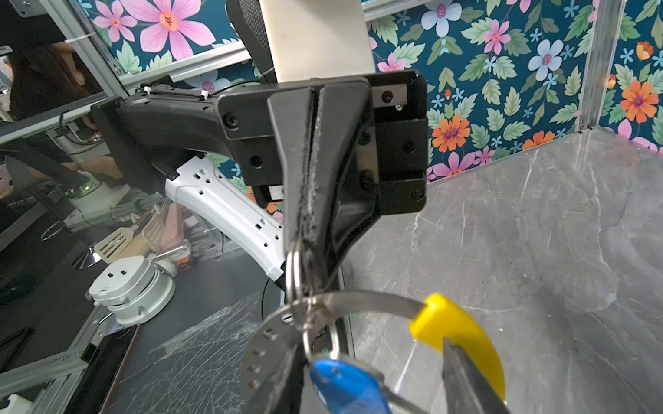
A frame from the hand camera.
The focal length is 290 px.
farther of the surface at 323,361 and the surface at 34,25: surface at 34,25
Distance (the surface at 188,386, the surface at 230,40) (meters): 0.58
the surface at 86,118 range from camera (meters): 0.73
